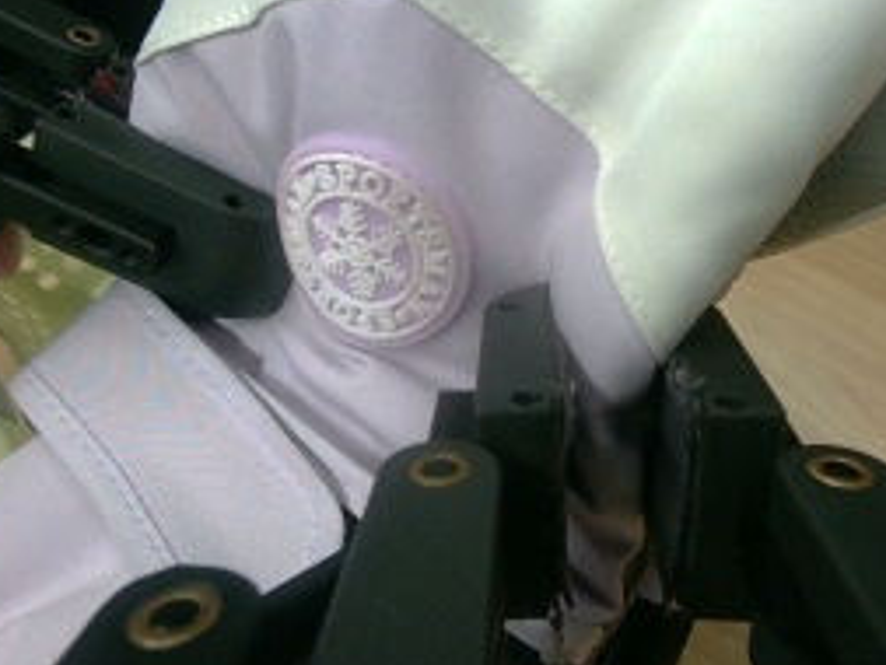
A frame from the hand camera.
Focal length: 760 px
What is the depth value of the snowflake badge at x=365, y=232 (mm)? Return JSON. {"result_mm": 97}
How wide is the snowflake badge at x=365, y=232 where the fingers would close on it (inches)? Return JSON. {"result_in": 1.1}
